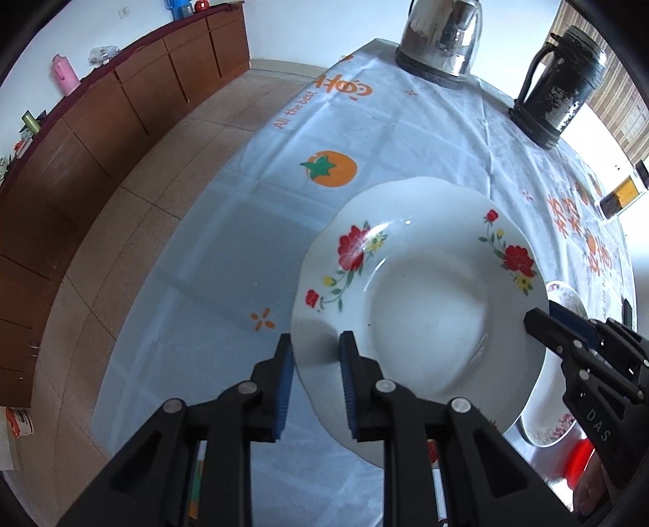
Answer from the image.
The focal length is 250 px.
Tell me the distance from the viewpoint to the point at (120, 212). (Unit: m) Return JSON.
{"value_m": 1.147}

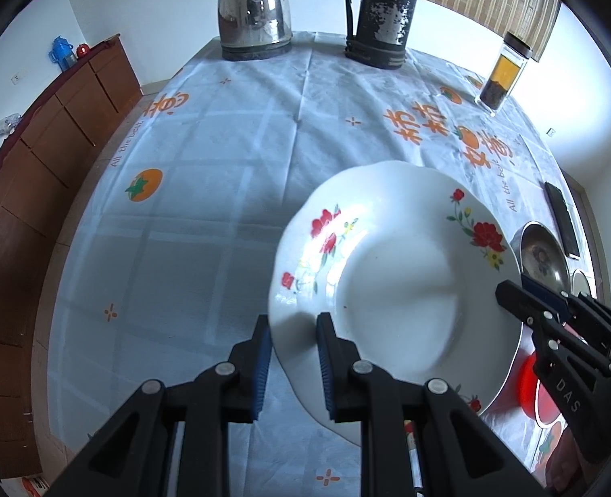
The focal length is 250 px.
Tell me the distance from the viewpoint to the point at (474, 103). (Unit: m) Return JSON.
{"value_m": 0.387}

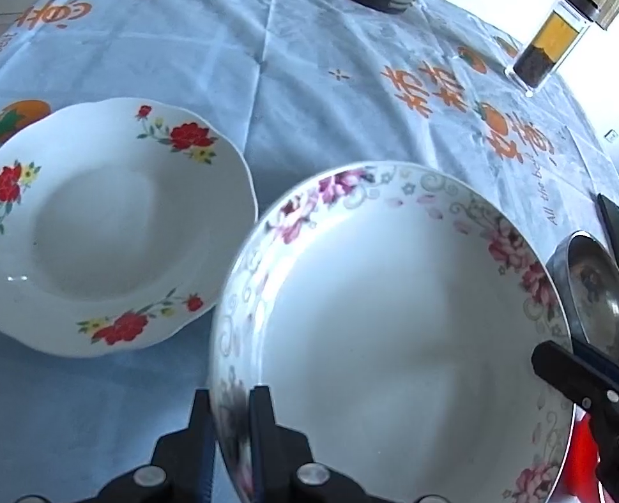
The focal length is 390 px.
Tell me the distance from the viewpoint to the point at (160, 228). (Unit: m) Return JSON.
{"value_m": 0.224}

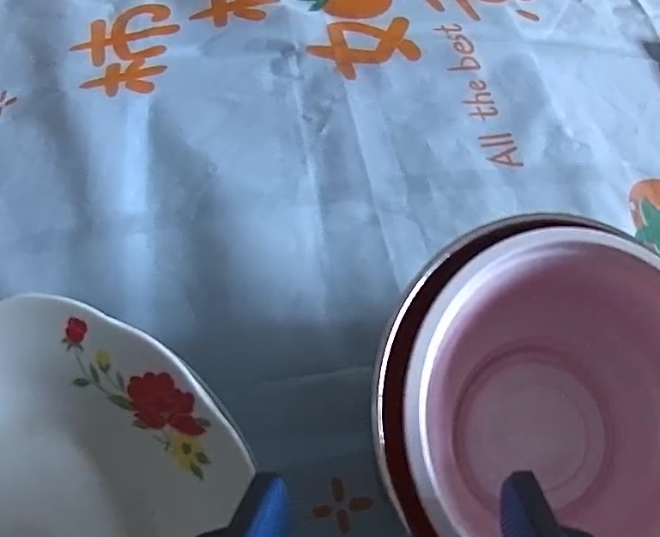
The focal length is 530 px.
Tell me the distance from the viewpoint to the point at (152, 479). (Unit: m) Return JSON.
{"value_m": 0.155}

